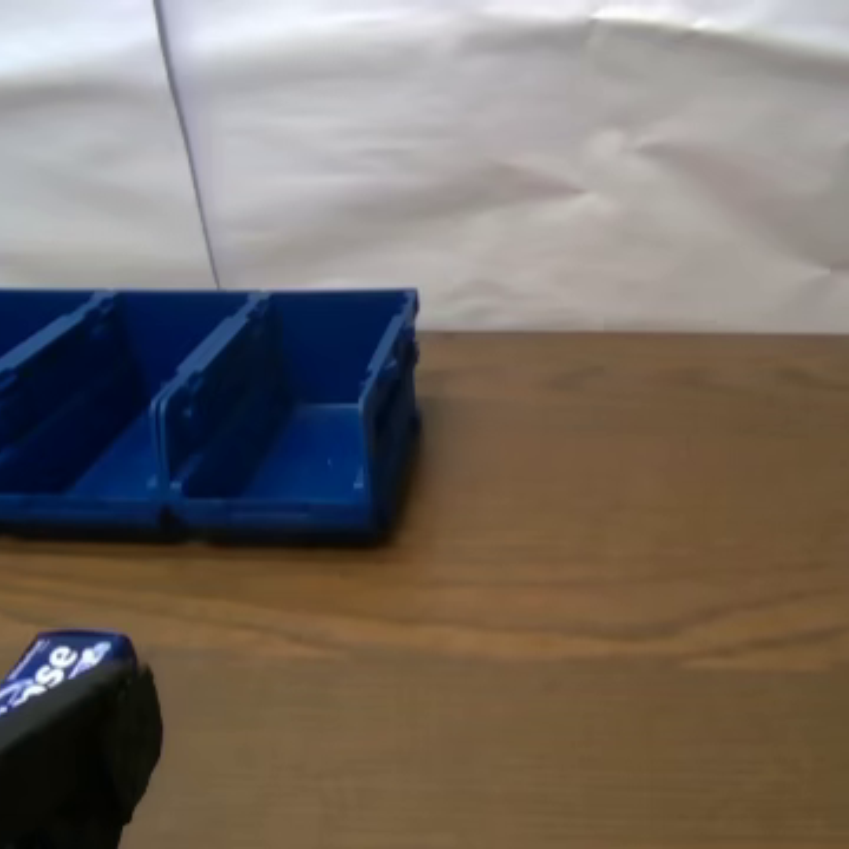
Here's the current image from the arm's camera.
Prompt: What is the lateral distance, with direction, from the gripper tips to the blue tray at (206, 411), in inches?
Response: left: 6.4

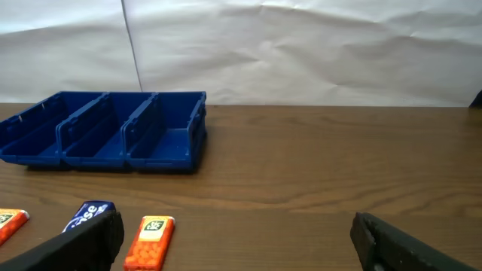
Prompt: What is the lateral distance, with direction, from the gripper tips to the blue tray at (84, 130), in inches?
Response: left: 10.2

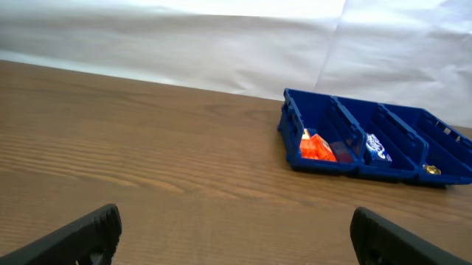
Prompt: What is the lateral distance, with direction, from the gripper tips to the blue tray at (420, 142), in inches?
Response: right: 10.8

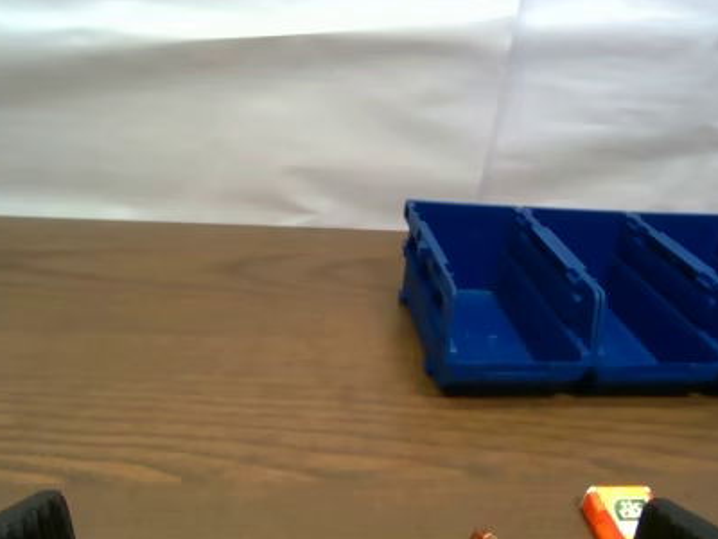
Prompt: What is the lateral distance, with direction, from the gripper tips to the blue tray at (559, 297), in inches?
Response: right: 5.1

